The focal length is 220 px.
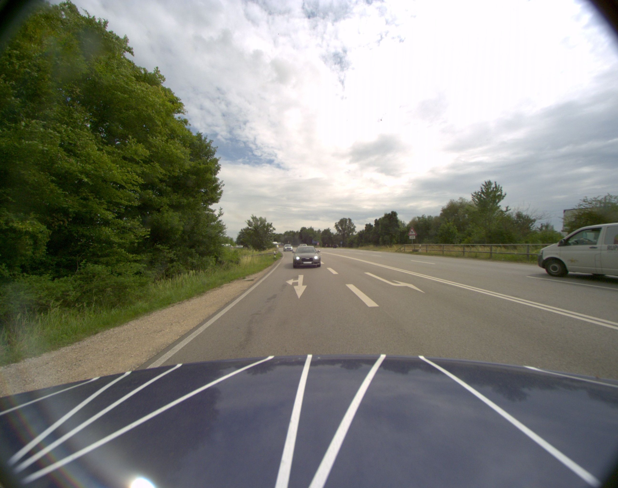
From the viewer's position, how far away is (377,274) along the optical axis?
37.2ft

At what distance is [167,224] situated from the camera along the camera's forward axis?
9033mm

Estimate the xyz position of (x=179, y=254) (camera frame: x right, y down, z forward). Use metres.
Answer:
(-6.50, 0.41, 10.83)

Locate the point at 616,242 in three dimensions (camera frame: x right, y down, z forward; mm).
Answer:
(9420, -110, 6667)

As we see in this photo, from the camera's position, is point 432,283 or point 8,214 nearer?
point 8,214

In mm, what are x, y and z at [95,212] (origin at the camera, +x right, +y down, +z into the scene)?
(-6497, -1015, 6578)

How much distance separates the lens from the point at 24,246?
5193 mm

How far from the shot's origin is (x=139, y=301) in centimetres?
640

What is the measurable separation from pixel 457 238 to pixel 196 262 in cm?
4221

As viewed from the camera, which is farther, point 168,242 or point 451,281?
point 168,242

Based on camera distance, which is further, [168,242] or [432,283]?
[168,242]

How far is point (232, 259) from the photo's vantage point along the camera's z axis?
49.0ft

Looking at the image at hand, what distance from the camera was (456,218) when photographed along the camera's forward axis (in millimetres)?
43889

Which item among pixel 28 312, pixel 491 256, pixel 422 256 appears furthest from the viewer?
pixel 422 256

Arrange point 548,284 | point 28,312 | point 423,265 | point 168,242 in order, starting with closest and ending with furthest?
point 28,312, point 548,284, point 168,242, point 423,265

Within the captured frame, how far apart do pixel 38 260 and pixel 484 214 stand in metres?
38.7

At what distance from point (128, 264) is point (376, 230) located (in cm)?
5524

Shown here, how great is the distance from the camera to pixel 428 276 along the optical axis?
10.2 meters

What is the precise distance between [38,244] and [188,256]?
255 inches

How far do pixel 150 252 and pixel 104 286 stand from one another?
3978mm

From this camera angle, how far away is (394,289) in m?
7.58

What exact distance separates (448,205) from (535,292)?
1829 inches

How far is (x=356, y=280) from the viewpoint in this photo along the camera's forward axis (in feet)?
31.9
